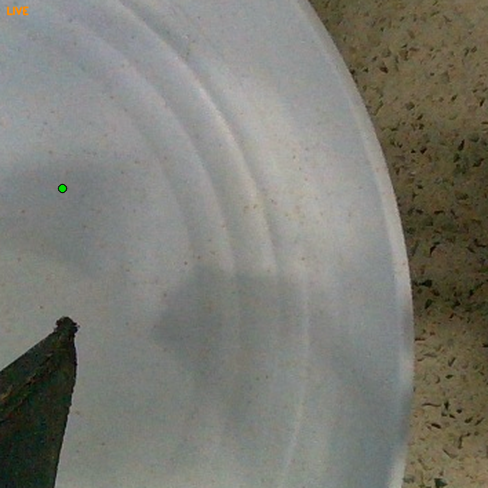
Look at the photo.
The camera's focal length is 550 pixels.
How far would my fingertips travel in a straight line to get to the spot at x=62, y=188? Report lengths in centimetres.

6.1 centimeters.

